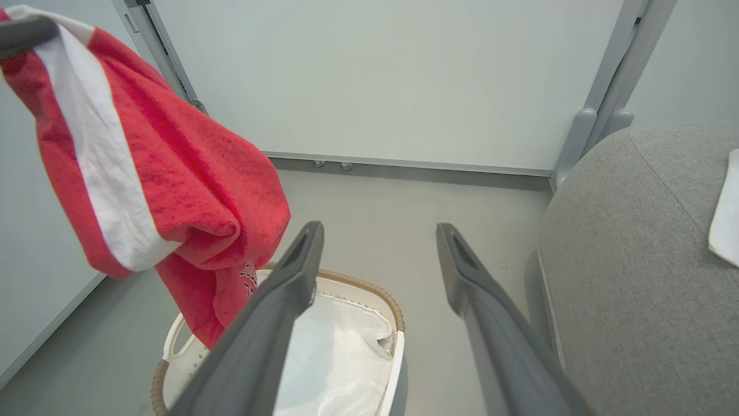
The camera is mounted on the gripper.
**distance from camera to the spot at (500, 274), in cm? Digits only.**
56.7

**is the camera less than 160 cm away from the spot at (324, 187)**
yes

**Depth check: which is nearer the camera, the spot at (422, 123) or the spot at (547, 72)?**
spot at (547, 72)

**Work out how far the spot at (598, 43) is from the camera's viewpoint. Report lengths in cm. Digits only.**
48.6

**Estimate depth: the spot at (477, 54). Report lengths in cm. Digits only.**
54.7

